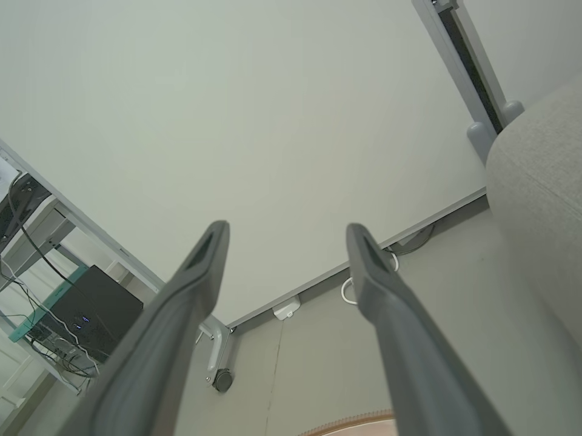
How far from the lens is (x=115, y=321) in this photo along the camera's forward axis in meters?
2.012

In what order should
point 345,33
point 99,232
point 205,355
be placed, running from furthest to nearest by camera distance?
point 205,355 → point 99,232 → point 345,33

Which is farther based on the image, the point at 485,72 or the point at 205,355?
the point at 205,355

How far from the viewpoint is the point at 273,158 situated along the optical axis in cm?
73.7

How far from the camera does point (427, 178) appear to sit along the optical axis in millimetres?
739

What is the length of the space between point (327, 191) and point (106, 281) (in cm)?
204.8

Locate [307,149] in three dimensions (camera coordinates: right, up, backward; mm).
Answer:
(37, 166, -720)

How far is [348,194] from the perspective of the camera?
30.40 inches

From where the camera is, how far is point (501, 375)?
1.639 feet

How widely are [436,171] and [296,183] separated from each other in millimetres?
348

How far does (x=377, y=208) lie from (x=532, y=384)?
468mm

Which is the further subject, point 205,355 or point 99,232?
point 205,355

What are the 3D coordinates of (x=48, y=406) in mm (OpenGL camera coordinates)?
(-1737, -1351, -2038)

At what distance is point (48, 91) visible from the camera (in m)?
0.685

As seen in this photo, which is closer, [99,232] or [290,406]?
[290,406]

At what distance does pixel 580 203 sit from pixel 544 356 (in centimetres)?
36.6

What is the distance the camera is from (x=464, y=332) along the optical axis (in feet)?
1.959

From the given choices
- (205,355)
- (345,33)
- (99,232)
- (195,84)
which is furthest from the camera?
(205,355)

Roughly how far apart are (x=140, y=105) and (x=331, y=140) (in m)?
0.458

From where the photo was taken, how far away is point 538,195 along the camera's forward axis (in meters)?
0.310

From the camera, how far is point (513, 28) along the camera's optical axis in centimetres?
56.4

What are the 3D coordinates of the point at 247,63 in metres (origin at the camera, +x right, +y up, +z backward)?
(-0.094, 0.331, -0.631)

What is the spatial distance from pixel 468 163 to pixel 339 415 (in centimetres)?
64.8
